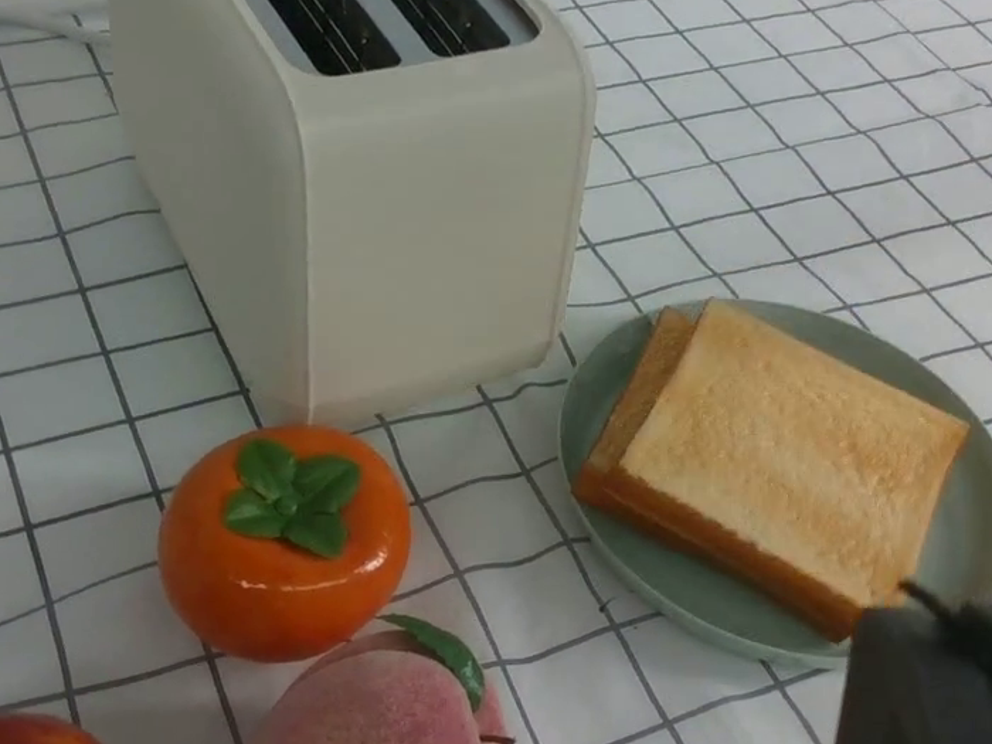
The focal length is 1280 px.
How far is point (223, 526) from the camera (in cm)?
40.9
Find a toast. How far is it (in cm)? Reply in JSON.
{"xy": [780, 466], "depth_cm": 47.6}
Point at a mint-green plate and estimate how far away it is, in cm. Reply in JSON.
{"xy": [697, 597], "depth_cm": 46.5}
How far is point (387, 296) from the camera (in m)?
0.451
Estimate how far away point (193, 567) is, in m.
0.406
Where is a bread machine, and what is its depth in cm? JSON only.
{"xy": [357, 87], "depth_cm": 40.2}
